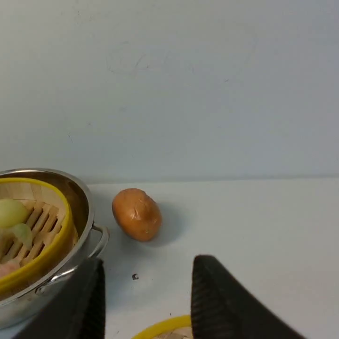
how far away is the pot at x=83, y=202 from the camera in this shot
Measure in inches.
22.4 in
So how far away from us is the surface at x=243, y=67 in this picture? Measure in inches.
22.9 in
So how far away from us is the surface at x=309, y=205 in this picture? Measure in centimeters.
60.8 cm
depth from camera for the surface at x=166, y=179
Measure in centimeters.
70.5 cm
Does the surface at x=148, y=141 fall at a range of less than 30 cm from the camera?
no
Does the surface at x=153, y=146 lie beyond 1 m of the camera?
no
